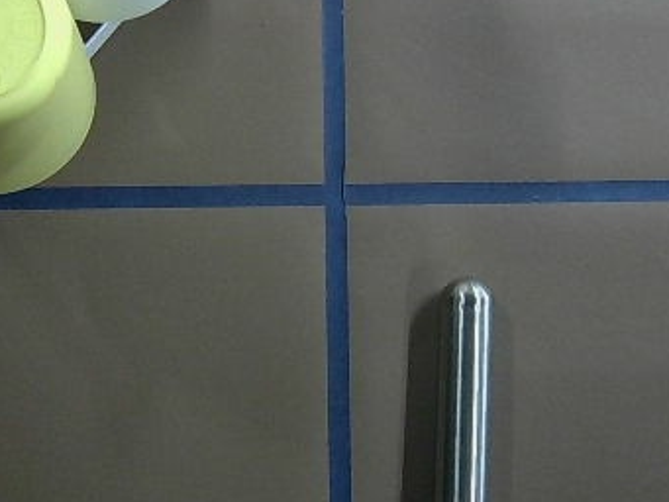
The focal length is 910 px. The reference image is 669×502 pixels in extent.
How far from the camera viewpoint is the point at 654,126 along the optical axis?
42.1 cm

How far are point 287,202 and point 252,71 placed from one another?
0.062 metres

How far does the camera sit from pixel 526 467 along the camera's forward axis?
417 millimetres

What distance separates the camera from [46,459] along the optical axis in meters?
0.405

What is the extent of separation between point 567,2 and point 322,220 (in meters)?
0.153

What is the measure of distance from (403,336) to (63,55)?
0.212 metres

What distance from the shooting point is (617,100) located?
16.55 inches

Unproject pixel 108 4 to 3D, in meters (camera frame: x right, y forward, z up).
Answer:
(-0.078, 0.312, 0.085)

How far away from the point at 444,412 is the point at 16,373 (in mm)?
188

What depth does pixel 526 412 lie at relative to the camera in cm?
41.8

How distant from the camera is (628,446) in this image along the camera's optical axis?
1.377 feet

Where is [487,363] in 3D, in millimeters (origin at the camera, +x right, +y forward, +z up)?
(67, 402, -49)

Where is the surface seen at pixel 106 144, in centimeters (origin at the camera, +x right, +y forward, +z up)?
(-10.2, 40.7, 4.8)

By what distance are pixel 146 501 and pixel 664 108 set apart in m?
0.294

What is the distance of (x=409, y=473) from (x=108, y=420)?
13.5 cm

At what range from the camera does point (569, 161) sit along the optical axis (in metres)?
0.419

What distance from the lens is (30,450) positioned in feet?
1.326

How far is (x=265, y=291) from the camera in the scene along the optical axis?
0.411 metres
